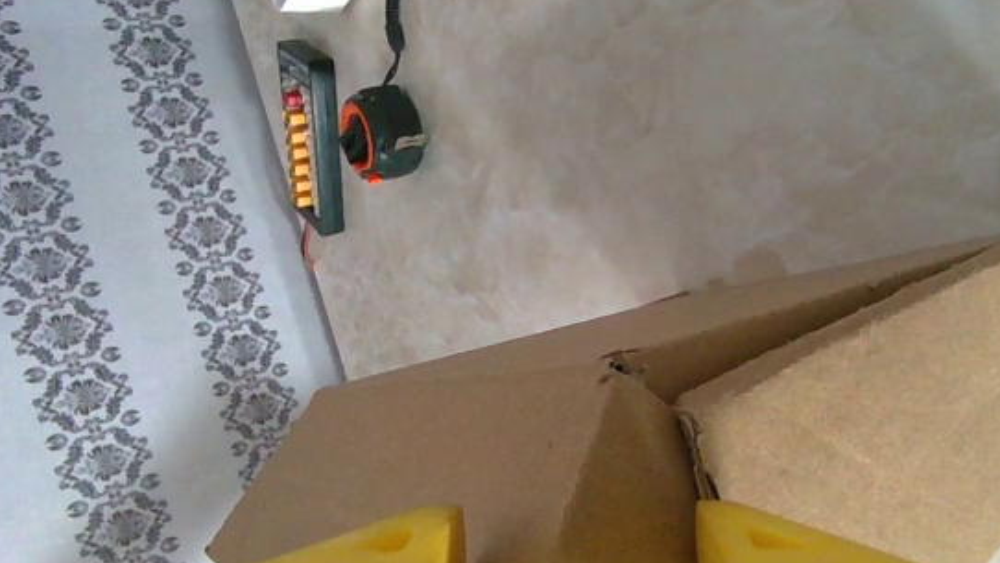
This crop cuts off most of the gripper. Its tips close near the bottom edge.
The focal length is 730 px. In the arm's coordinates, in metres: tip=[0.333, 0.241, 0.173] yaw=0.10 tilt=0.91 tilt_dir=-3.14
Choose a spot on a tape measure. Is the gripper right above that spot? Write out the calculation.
Tape measure: at (382, 137)
Where the gripper would land: (580, 538)
Gap right in the picture ≈ -0.345 m
Gap up in the picture ≈ -0.019 m (measured parallel to the ground, though from here the point appears above the landing spot)
Picture right, in the arm's axes = (cos(yaw), sin(yaw)) = (cos(0.10), sin(0.10)) = (0.995, 0.100)
Picture up, in the arm's axes = (-sin(yaw), cos(yaw)) = (-0.100, 0.995)
Move = gap right × picture right + gap up × picture up = -0.345 × (0.995, 0.100) + (-0.019) × (-0.100, 0.995) = (-0.341, -0.053) m
New position = tip + move = (0.333, 0.241) + (-0.341, -0.053) = (-0.008, 0.188) m
Distance to move = √((-0.341)² + (-0.053)²) = 0.345 m
Lined up (within 0.02 m)? 0.345 ≥ 0.02, so no
